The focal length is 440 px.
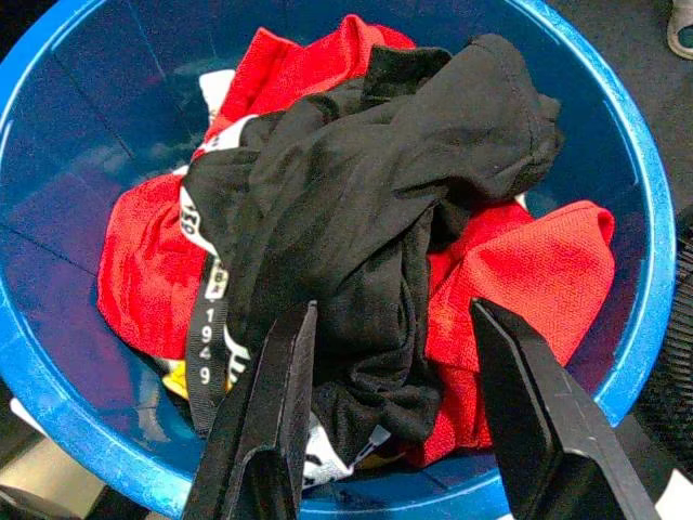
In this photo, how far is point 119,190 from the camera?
263 millimetres

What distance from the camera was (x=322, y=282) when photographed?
0.468 ft

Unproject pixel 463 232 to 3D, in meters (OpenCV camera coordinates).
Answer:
(0.055, -0.010, 0.205)

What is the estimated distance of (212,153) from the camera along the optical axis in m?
0.21

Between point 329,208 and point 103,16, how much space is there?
0.549 ft

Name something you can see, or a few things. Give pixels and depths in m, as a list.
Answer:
- black garment [401, 142]: 0.155 m

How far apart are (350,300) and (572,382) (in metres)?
0.08

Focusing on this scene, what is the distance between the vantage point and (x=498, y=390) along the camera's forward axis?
0.09 m

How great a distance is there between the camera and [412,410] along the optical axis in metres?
0.17

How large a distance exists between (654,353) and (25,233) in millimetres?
260

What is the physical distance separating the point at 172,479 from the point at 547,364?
0.12 m

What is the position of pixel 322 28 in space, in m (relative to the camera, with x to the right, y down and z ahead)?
(-0.017, -0.150, 0.290)

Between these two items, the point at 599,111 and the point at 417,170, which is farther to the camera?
the point at 599,111

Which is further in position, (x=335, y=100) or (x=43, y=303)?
(x=335, y=100)

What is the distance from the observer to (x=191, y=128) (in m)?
0.31

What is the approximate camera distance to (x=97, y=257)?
23.7cm

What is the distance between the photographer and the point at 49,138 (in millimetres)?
203

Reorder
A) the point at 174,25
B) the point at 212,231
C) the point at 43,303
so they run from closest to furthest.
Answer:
the point at 43,303 < the point at 212,231 < the point at 174,25
